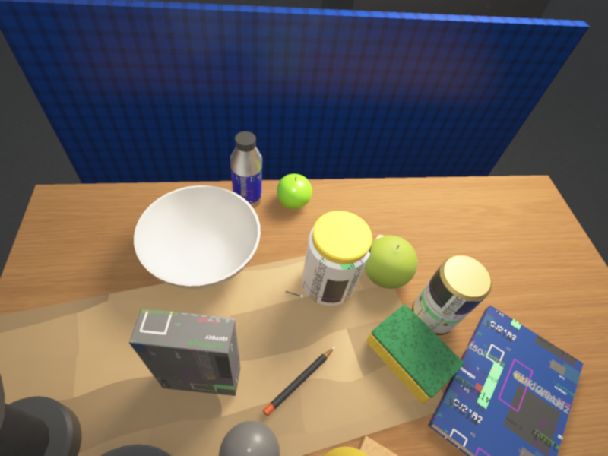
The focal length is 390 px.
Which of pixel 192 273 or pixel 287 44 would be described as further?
pixel 287 44

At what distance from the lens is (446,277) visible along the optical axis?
48.6 centimetres

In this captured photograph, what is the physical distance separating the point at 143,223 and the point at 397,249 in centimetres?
37.0

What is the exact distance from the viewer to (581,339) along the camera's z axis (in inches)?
23.21

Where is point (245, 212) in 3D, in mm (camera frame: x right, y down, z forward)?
(-92, -24, 613)

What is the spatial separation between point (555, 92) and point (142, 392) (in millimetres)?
2460

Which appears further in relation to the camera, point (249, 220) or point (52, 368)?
point (249, 220)

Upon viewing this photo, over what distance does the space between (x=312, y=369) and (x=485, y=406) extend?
225mm

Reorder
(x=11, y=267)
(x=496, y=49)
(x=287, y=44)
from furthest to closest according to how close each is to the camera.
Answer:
(x=496, y=49)
(x=287, y=44)
(x=11, y=267)

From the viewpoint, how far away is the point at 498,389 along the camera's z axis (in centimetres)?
51.6

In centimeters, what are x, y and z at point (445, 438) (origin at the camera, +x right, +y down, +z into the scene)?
(17.7, 26.3, 49.0)

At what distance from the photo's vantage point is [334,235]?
0.495 metres

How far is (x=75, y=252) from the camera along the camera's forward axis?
0.593 meters

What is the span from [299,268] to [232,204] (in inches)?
5.80

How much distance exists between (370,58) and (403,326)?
1.558ft

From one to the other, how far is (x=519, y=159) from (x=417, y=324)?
1.542 metres

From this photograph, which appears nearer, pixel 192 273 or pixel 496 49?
pixel 192 273

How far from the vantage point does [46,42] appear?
0.621 metres

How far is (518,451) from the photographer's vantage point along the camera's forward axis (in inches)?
18.66

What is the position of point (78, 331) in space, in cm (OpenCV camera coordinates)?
(-30.1, 13.9, 52.3)

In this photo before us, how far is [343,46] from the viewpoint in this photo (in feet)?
2.245

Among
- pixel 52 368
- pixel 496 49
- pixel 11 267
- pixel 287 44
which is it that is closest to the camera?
pixel 52 368

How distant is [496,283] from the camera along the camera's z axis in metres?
0.633
